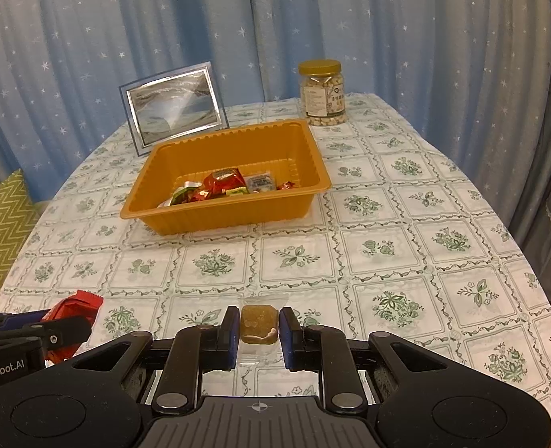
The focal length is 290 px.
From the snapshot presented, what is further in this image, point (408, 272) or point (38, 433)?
point (408, 272)

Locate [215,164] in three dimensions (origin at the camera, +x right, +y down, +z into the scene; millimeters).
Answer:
(-105, -106, 515)

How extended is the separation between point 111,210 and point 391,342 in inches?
20.29

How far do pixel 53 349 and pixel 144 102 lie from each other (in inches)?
23.06

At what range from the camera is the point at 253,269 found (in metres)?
0.34

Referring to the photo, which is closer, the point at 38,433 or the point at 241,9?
the point at 38,433

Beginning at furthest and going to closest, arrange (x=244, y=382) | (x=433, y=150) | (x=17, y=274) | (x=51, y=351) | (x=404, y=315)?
(x=433, y=150)
(x=17, y=274)
(x=404, y=315)
(x=244, y=382)
(x=51, y=351)

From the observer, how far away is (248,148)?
504 millimetres

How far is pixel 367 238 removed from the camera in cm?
35.5

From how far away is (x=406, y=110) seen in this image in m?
0.91

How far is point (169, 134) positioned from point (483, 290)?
0.64 meters

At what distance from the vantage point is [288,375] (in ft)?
0.78

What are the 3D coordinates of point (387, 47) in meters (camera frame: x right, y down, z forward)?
(0.357, -0.555, 0.775)

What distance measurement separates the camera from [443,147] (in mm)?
915

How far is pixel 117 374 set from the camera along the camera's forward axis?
59mm

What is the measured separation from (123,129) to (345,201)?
71.1 cm

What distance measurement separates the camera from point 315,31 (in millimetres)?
745
